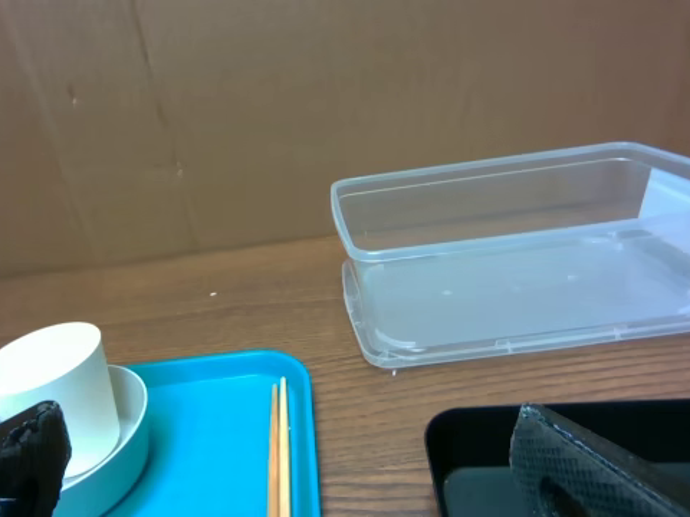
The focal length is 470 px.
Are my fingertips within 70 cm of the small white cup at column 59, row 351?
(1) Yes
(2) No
(1) Yes
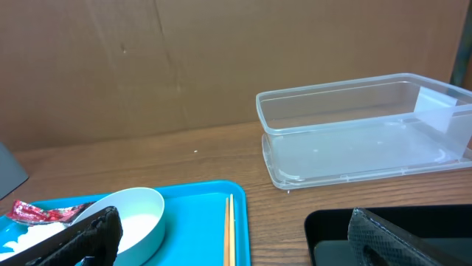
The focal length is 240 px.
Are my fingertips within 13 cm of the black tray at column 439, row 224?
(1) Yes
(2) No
(2) No
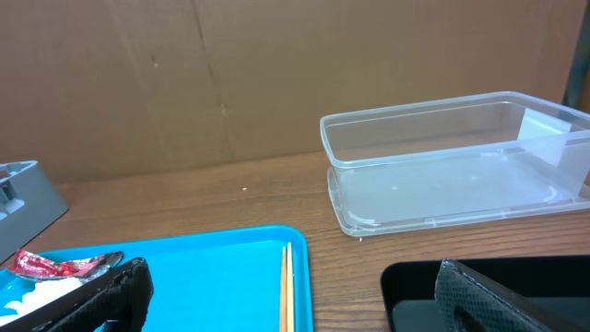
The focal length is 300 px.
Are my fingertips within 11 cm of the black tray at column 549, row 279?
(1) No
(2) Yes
(1) No
